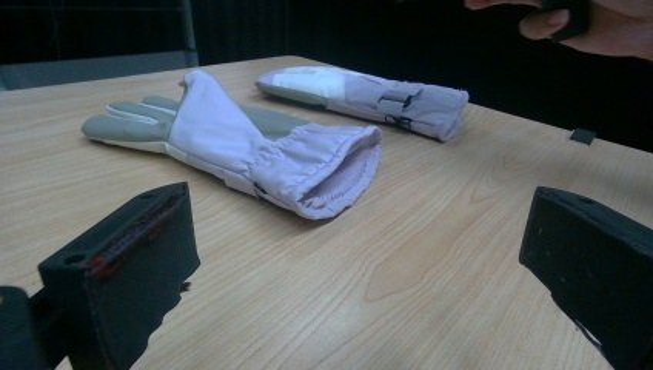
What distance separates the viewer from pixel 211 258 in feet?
0.59

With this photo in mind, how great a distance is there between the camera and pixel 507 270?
18.6 centimetres

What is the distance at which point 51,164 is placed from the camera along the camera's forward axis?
0.25 m

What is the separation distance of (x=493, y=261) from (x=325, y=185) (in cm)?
11.0

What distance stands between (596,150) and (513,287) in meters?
0.26

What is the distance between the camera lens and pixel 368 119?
1.211 ft

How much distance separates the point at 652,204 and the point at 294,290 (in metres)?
0.29

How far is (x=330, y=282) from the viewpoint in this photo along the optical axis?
0.17 metres

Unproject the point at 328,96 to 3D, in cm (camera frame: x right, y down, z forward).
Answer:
(0.4, -9.7, 36.8)

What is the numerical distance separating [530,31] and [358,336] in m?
0.26

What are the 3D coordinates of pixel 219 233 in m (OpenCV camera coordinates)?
(-0.062, 0.029, 0.197)

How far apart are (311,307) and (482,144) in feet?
0.87

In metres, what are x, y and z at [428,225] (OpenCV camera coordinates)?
(0.068, 0.027, 0.216)

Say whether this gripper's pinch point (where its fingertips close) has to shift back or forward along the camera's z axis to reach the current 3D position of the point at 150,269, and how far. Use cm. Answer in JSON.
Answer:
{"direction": "back", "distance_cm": 4.4}

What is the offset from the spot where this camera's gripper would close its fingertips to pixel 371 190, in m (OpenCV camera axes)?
(0.024, -0.002, 0.137)

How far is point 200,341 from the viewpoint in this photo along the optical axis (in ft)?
0.45

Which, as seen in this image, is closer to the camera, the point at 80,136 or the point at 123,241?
the point at 123,241

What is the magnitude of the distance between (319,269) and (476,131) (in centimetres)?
27.2

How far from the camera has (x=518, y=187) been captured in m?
0.27

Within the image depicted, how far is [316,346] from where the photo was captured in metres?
0.14

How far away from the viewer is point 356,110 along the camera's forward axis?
367 millimetres

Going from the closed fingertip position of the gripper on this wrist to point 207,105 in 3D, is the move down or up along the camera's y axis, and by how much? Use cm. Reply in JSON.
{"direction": "up", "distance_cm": 6.9}

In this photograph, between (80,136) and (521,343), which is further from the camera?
(80,136)

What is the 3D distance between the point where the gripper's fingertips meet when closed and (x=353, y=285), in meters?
0.07

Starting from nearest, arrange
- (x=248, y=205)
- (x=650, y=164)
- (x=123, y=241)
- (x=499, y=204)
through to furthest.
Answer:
(x=123, y=241) → (x=248, y=205) → (x=499, y=204) → (x=650, y=164)

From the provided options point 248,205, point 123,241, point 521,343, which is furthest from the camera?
point 248,205
